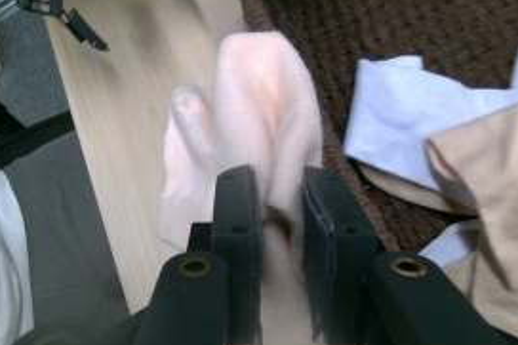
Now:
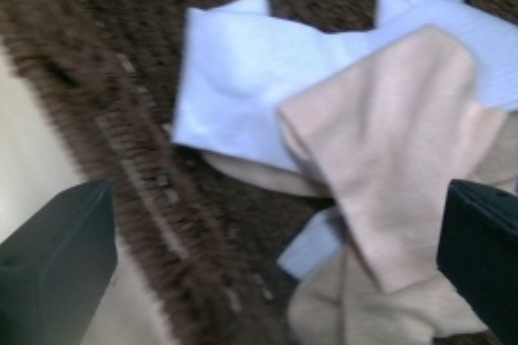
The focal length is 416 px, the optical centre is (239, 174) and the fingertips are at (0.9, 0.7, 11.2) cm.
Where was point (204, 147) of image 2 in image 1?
[367, 162]
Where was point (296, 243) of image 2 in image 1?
[431, 245]
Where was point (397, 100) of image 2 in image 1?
out of view
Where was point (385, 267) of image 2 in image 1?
[515, 267]
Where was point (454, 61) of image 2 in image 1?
out of view
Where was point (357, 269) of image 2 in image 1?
[486, 270]
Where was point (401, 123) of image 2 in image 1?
out of view
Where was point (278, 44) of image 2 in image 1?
[430, 92]
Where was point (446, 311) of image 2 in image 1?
out of view
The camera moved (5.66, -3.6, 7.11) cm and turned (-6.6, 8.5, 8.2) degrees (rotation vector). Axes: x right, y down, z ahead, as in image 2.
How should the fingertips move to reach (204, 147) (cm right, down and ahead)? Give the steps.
Same point in image 1: (367, 162)
Lens distortion: small
Corrected for the turn = (367, 162) rotated by (6.6, -8.5, -8.2) degrees = (297, 101)
Parallax in x = 297 − 204 = 93 px
Pixels from centre = 297 − 239 = 58 px
Depth = (focal length × move right − pixels from centre × move ahead) / parallax = (416 × 5.66 − 58 × 7.11) / 93 = (2354.56 − 412.38) / 93 = 1942.18 / 93 = 20.9 cm
Right of the camera = (x − centre x) × depth / focal length = (204 − 239) × 20.9 / 416 = -1.8 cm
Down from the camera = (y − centre y) × depth / focal length = (147 − 174) × 20.9 / 416 = -1.4 cm
Offset = (right, down, depth) − fingertips = (-1.8, -1.4, 20.9) − (0.9, 0.7, 11.2) = (-2.7, -2.1, 9.7) cm
Between the fingers? no
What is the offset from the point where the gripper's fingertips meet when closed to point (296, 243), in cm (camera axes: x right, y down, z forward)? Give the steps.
Same point in image 1: (431, 245)
Lens distortion: small
Corrected for the turn = (431, 245) rotated by (6.6, -8.5, -8.2) degrees = (363, 172)
Parallax in y = 172 − 243 = -71 px
Pixels from centre = 172 − 174 = -2 px
Depth = (focal length × move down − pixels from centre × move ahead) / parallax = (416 × (-3.6) − (-2) × 7.11) / (-71) = (-1497.6 − (-14.22)) / (-71) = -1483.38 / (-71) = 20.9 cm
Right of the camera = (x − centre x) × depth / focal length = (296 − 239) × 20.9 / 416 = 2.9 cm
Down from the camera = (y − centre y) × depth / focal length = (243 − 174) × 20.9 / 416 = 3.5 cm
Offset = (right, down, depth) − fingertips = (2.9, 3.5, 20.9) − (0.9, 0.7, 11.2) = (2.0, 2.8, 9.7) cm
Between the fingers? no
